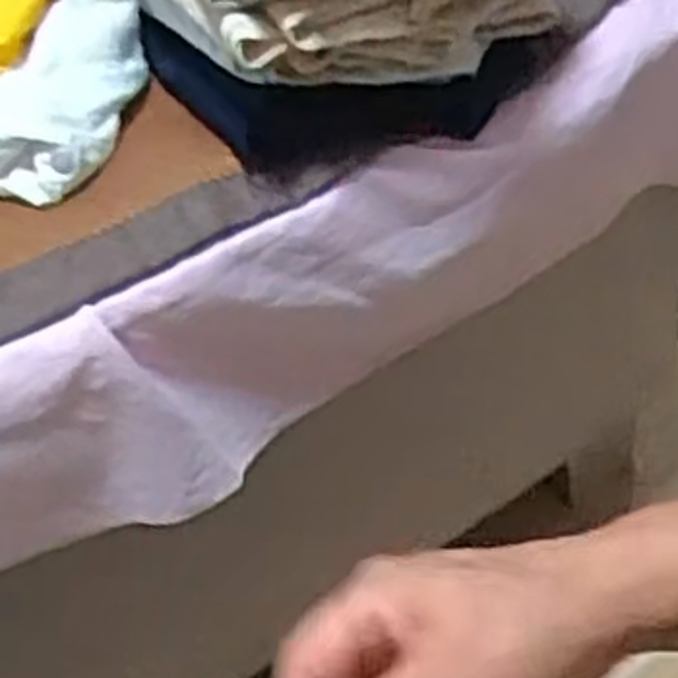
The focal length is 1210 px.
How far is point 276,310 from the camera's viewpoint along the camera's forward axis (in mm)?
652

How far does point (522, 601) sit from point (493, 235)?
1.060 feet

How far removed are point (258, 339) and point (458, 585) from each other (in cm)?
27.3

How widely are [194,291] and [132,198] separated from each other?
3.42 inches

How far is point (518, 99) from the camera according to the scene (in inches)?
26.49

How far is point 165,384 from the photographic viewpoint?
63.6 cm

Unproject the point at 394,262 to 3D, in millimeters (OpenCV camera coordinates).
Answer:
(31, -43, 681)

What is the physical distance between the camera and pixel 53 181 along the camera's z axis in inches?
25.46

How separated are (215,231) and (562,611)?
0.957ft

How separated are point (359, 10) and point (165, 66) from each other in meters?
0.179

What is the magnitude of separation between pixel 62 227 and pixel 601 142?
0.310 metres

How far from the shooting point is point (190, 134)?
2.227 feet

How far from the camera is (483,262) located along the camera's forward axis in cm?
71.3

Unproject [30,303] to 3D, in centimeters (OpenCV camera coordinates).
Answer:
(-15.4, -1.8, 60.6)

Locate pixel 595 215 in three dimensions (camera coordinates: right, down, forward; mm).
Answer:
(160, -77, 749)

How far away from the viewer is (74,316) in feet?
1.970

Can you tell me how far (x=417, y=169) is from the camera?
0.653 meters

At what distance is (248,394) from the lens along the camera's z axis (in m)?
0.684
